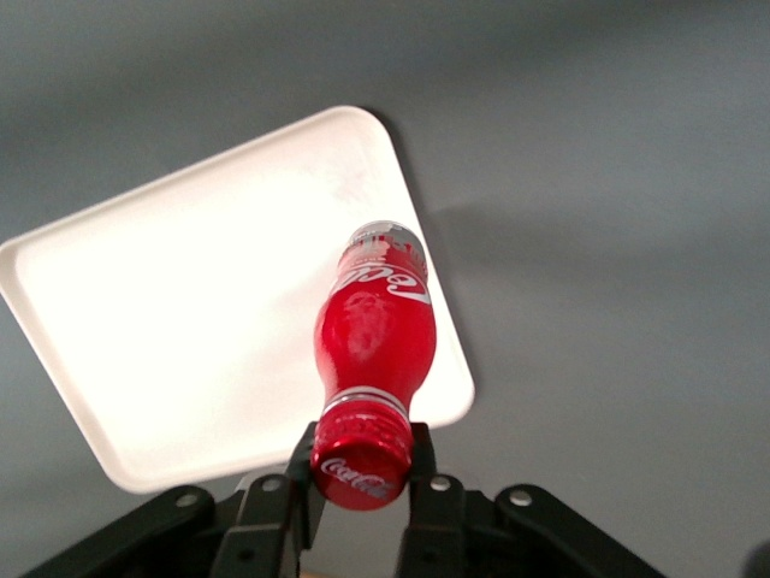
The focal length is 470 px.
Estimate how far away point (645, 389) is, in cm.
37.2
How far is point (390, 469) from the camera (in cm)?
12.0
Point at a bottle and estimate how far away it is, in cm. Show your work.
Pixel: (375, 325)
Opposite edges: (317, 364), (429, 367)
Span in the image = √((429 - 317)² + (367 - 364)²) = 112 px
Actual span ≈ 4.1 cm
Distance from the camera = focal length · actual span / span in the image = 470 · 4.1 / 112 = 17.2 cm
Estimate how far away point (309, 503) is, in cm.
12.9
